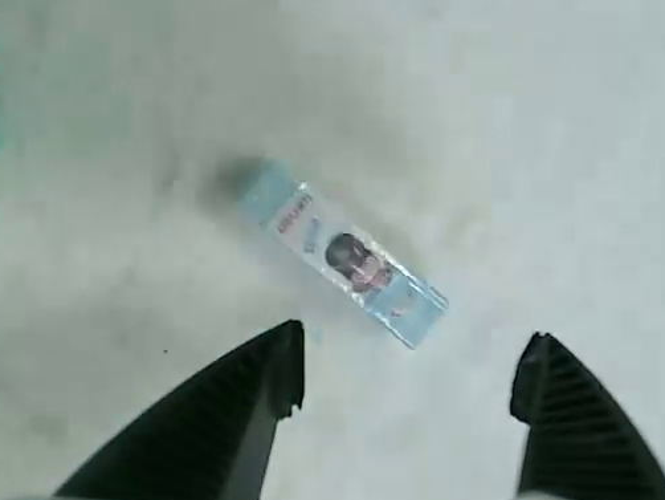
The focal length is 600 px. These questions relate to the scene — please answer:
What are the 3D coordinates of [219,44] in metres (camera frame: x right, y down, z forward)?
(-0.029, -0.053, 0.154)

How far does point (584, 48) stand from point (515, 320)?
0.273 feet

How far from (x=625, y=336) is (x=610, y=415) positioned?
0.110 meters

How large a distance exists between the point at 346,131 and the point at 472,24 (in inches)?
1.78

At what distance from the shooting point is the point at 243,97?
15.8 cm

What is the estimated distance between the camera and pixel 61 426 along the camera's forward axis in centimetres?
17.4

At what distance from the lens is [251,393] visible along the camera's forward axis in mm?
108

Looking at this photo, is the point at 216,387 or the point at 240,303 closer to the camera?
the point at 216,387

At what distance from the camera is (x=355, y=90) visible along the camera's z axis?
0.531 ft

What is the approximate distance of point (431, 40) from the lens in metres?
0.162

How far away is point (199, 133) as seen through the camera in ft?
0.521

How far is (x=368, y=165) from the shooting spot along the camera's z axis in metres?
0.167

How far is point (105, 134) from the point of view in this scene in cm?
15.6

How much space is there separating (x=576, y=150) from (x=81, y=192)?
141mm

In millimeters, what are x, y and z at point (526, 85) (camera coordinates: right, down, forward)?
(55, -47, 170)

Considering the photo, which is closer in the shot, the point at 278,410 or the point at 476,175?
the point at 278,410
